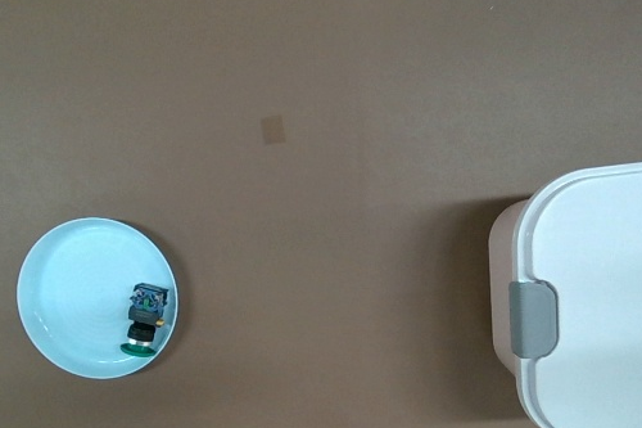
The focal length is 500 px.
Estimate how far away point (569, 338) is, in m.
0.41
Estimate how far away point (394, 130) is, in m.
0.54
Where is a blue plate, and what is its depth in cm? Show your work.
Pixel: (81, 270)
Edges: (17, 298), (177, 298)
Apparent size = 177 − 17 = 160 px
Actual size ≈ 18.5 cm
Depth = focal length × actual size ÷ apparent size = 500 × 18.5 ÷ 160 = 57.8 cm
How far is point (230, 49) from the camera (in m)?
0.54
